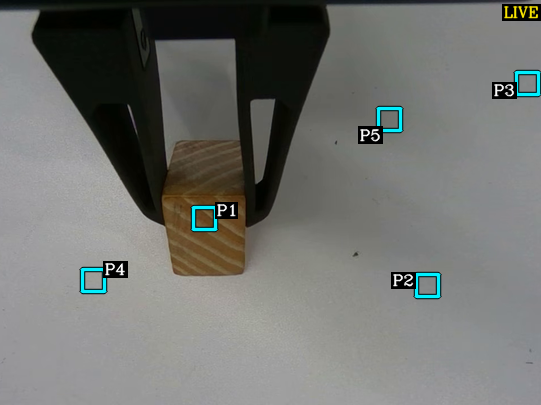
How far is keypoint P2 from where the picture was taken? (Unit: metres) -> From where the picture was taken, keypoint P2 is about 0.131 meters away.
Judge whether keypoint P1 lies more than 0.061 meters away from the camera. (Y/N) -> Y.
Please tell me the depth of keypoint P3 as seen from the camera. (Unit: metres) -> The camera depth at keypoint P3 is 0.140 meters.
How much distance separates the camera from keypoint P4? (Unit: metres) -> The range from the camera to keypoint P4 is 0.129 meters.
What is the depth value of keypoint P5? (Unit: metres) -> From where the picture was taken, keypoint P5 is about 0.138 meters away.
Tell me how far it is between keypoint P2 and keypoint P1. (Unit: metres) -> The straight-line distance between keypoint P2 and keypoint P1 is 0.080 meters.
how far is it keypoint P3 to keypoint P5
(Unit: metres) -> Keypoint P3 and keypoint P5 are 0.051 meters apart.
